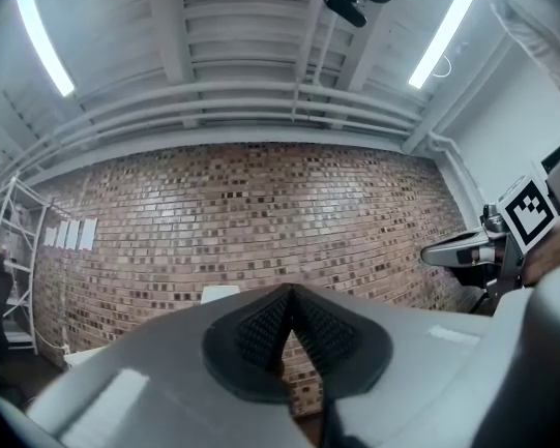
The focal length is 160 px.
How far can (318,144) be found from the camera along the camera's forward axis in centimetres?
150.4

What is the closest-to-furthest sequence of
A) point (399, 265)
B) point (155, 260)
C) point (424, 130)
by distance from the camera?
1. point (155, 260)
2. point (399, 265)
3. point (424, 130)

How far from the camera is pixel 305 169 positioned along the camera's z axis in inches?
53.58

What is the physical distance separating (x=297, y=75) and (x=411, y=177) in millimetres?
1779

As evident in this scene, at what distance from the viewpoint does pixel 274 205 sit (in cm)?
119.9

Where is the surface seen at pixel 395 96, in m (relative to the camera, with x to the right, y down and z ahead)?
(1.583, -1.713, 1.390)

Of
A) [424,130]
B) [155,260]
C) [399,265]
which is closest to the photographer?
[155,260]

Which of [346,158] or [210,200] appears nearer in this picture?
[210,200]

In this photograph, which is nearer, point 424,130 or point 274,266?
point 274,266

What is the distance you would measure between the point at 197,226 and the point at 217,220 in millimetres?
157

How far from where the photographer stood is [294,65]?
1088 mm

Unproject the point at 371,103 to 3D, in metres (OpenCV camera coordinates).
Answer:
(0.931, -1.219, 1.171)

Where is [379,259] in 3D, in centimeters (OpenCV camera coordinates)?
(80.7, 30.5, 113.7)

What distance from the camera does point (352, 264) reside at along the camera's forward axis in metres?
1.104

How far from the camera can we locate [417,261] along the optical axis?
116.4cm

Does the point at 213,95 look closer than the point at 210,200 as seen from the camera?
No

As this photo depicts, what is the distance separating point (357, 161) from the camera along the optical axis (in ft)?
4.876

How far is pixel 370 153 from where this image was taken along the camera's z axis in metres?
1.569

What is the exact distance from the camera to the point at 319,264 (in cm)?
108.1

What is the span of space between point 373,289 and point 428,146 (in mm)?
2141

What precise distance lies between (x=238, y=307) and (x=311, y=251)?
106.9cm

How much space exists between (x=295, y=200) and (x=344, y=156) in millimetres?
805

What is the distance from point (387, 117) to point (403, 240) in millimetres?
1380
